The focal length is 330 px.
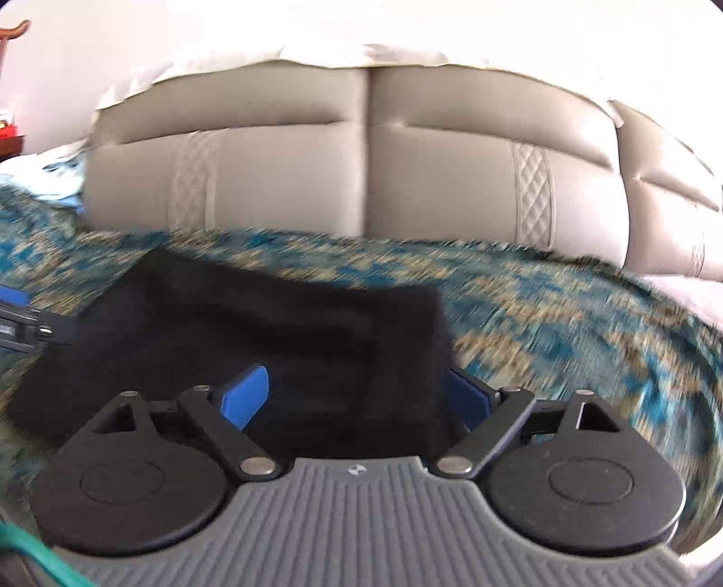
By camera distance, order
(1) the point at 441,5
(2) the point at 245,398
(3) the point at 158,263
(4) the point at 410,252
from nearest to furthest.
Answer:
(2) the point at 245,398 → (3) the point at 158,263 → (4) the point at 410,252 → (1) the point at 441,5

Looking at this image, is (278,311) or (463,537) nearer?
(463,537)

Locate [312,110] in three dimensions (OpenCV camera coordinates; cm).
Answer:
(-8.9, -35.3, 60.5)

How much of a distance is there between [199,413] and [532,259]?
24.25 inches

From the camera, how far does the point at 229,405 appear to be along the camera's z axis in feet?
0.311

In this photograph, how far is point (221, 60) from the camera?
56.5 centimetres

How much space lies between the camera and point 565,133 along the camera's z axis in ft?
1.967

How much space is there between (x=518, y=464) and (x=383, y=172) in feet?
1.999

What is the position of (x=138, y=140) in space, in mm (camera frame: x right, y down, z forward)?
(-500, -335, 597)

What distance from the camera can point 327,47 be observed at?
59.0cm

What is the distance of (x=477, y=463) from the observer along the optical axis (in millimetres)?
57

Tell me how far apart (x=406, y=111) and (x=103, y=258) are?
0.635 metres

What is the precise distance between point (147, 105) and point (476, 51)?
758 mm

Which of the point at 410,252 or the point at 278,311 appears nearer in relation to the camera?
the point at 278,311

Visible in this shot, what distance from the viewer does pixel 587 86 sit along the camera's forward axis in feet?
1.988

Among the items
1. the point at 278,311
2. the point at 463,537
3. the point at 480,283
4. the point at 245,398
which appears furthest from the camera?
the point at 480,283

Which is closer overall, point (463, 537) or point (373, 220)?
point (463, 537)

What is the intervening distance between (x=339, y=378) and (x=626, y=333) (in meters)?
0.325

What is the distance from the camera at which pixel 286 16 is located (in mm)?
576

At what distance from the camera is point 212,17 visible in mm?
571

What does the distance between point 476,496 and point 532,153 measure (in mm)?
716

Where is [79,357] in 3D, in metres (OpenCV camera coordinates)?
(-0.227, 0.057, 0.201)

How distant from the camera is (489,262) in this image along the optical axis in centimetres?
49.0
